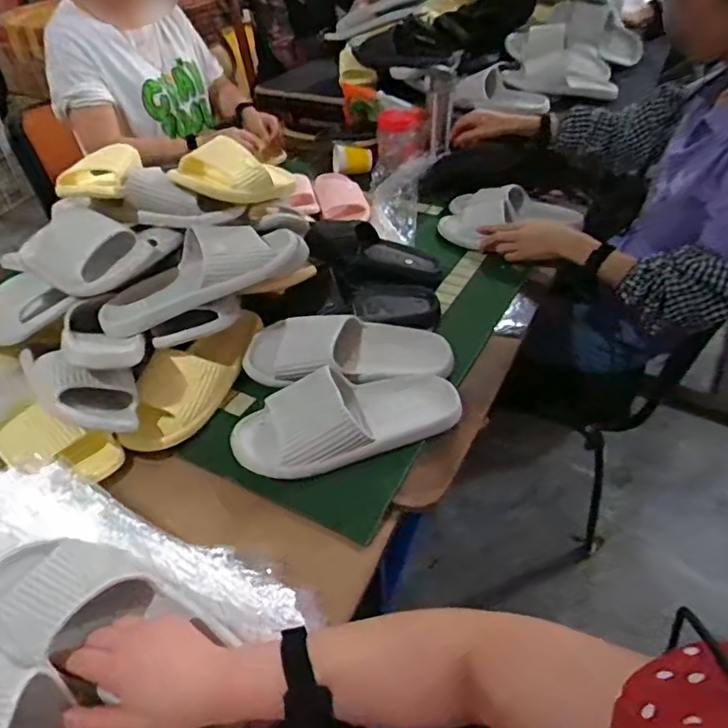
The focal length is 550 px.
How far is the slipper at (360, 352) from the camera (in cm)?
77.9
